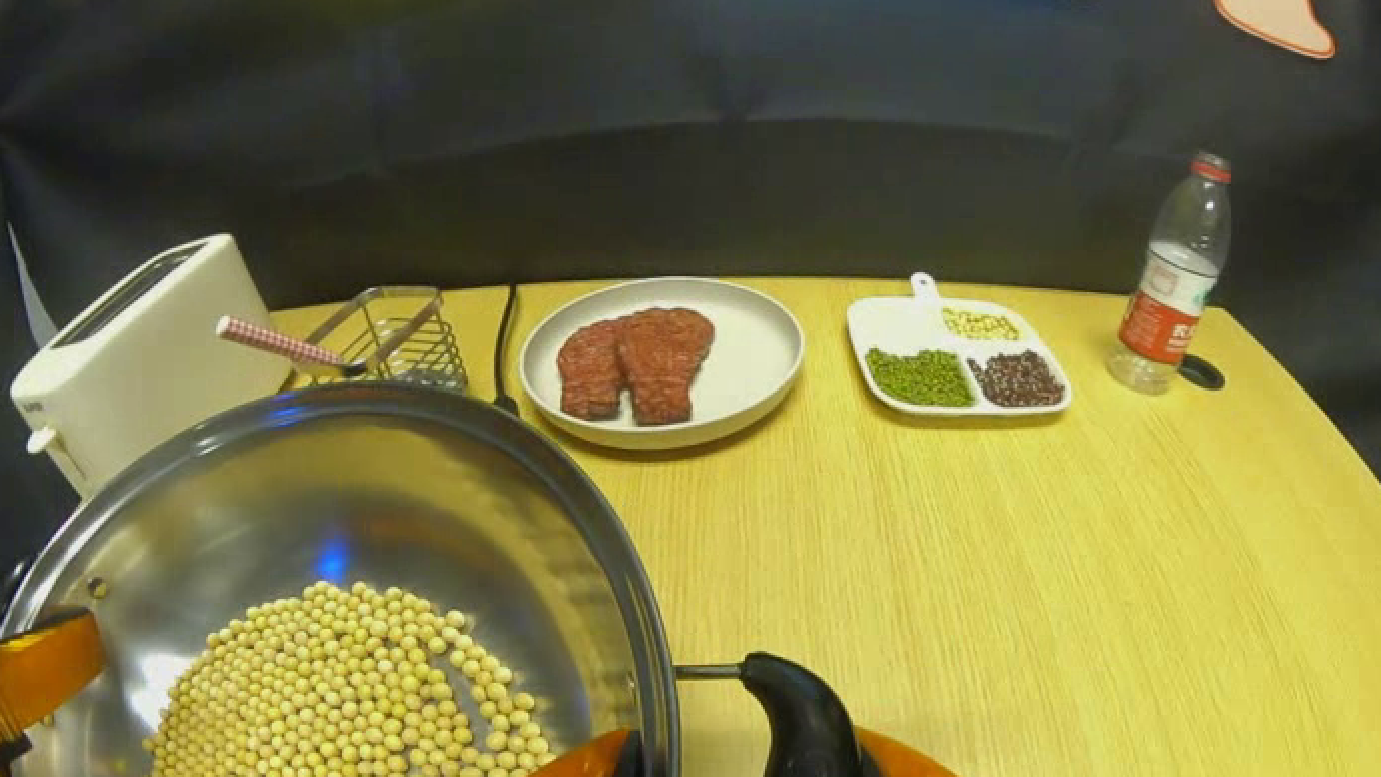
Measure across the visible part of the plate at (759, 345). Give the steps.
True size ≈ 20.8 cm
Opposite edges: (517, 362), (799, 362)
Size in pixels = 799 − 517 = 282 px
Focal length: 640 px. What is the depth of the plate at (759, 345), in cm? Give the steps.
Depth = focal length × true size ÷ size in pixels = 640 × 20.8 ÷ 282 = 47.2 cm
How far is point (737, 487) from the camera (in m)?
0.392
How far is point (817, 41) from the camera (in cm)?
40.4
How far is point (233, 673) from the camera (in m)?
0.191
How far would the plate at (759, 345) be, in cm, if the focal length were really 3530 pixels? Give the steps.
Depth = focal length × true size ÷ size in pixels = 3530 × 20.8 ÷ 282 = 260.4 cm
